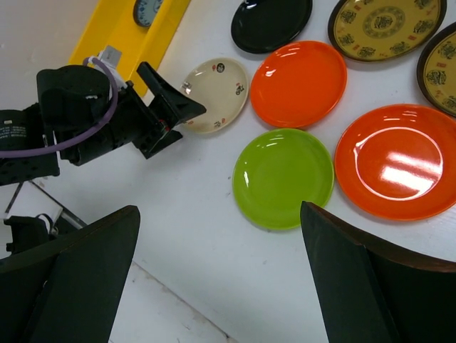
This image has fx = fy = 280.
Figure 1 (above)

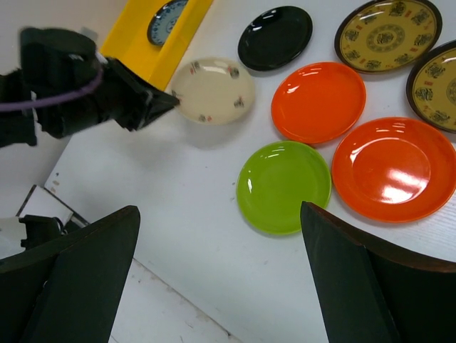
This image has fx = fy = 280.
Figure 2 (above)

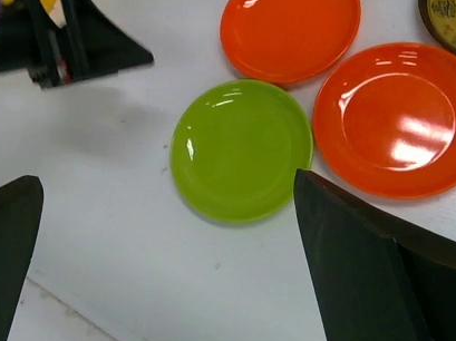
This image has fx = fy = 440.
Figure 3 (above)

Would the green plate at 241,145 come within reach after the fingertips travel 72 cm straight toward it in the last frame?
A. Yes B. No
A.
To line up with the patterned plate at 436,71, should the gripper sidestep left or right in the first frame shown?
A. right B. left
A.
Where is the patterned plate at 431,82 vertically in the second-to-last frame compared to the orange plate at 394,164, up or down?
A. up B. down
A.
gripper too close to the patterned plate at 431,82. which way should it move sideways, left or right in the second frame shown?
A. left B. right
A.
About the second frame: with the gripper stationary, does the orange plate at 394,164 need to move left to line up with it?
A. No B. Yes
B.
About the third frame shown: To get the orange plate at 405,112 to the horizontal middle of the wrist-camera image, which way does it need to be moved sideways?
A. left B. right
A.
